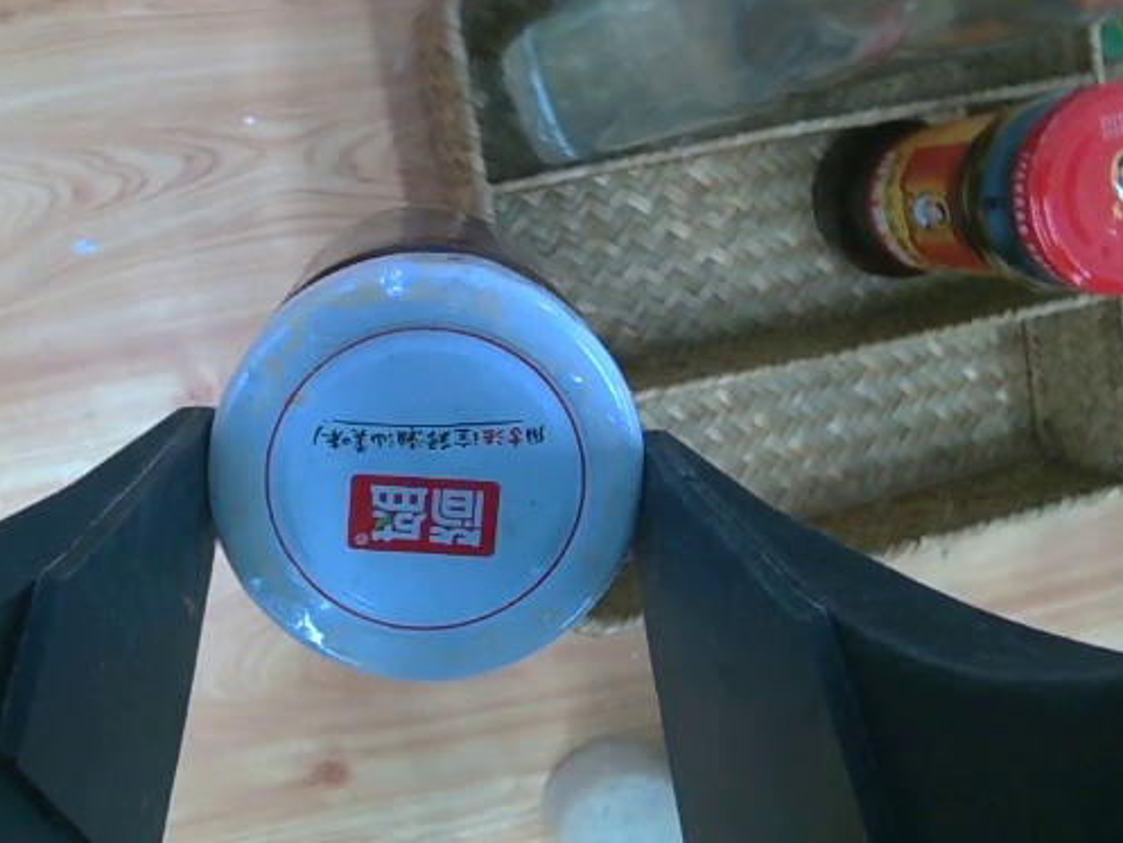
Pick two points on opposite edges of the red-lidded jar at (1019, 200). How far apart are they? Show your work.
Physical span: about 5.5 cm
Endpoints: (1006, 111), (1032, 281)
Span in pixels = sqrt((1032 - 1006)^2 + (281 - 111)^2) = 172 px
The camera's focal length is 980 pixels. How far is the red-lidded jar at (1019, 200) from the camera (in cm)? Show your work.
Depth = focal length * physical span / span in pixels = 980 * 5.5 / 172 = 31.3 cm
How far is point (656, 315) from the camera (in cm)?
42.1
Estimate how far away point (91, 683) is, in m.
0.09
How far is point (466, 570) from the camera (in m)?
0.14
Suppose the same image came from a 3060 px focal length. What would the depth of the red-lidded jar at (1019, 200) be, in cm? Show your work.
Depth = focal length * physical span / span in pixels = 3060 * 5.5 / 172 = 97.8 cm
